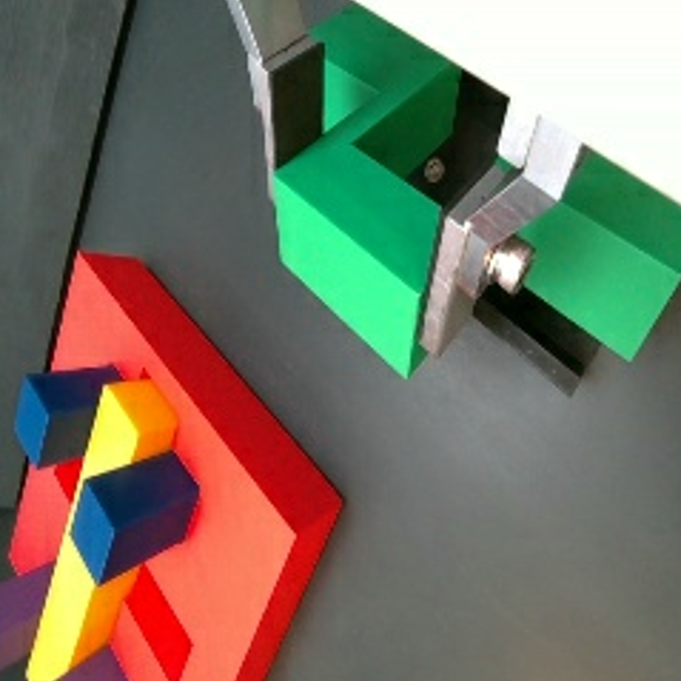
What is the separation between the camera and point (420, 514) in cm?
25.3

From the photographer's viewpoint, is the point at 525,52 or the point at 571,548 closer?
the point at 525,52

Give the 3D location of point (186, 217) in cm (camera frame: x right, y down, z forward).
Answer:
(-11.8, -7.1, 34.0)

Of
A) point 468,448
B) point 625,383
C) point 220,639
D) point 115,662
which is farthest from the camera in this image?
point 115,662

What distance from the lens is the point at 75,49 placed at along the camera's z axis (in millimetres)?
359

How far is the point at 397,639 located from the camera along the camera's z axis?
262mm

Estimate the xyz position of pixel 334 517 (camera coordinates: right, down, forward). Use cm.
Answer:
(-0.3, 8.1, 27.2)

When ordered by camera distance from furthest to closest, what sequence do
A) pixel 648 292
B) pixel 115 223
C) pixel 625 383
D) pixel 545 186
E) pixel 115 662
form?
pixel 115 223
pixel 115 662
pixel 625 383
pixel 648 292
pixel 545 186

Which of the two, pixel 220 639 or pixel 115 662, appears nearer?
pixel 220 639

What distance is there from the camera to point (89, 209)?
0.406 meters

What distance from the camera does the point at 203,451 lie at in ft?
0.860

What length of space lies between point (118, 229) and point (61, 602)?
224 millimetres

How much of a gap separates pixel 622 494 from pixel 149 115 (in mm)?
375

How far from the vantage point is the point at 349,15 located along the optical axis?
22.5cm

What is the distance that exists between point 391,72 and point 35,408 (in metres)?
0.238

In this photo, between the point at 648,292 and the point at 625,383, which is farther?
the point at 625,383

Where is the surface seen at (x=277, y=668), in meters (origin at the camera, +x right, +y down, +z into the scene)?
(-0.043, 0.171, 0.308)

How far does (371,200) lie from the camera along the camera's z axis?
15.7 cm

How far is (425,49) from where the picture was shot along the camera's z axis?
0.210m

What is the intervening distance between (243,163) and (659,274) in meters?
0.250

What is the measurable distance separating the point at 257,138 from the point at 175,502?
0.184m

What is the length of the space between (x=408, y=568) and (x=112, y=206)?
0.331 m

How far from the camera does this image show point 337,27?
219mm
